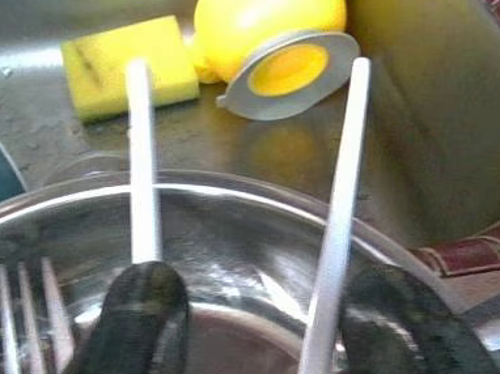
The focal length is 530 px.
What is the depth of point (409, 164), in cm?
32.3
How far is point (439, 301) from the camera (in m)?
0.08
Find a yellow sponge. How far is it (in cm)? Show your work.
Location: (96, 59)
Edge pixels: (68, 85), (188, 55)
Apparent size = √((188 - 68)² + (85 - 55)²) = 124 px
Real size ≈ 9.1 cm
Depth = focal length · real size / apparent size = 530 · 9.1 / 124 = 38.9 cm
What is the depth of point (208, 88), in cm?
41.3
